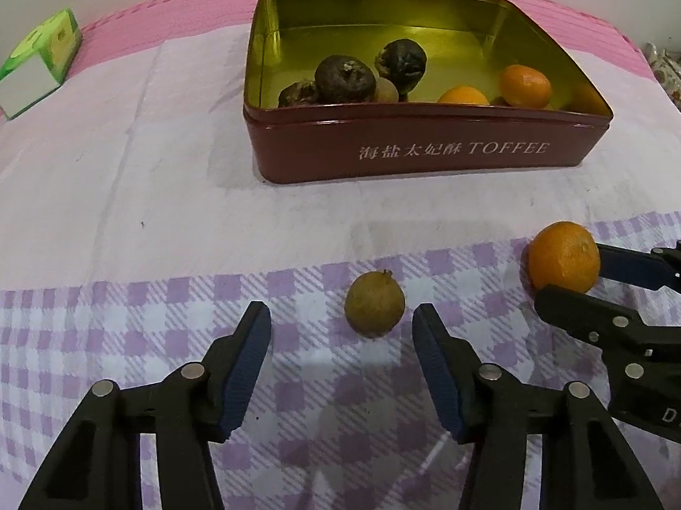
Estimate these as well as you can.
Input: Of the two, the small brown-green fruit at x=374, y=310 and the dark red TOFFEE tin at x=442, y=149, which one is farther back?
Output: dark red TOFFEE tin
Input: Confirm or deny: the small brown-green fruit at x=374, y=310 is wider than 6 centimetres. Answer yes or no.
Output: no
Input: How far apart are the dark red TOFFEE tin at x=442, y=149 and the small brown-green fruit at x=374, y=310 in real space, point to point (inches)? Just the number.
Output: 3.6
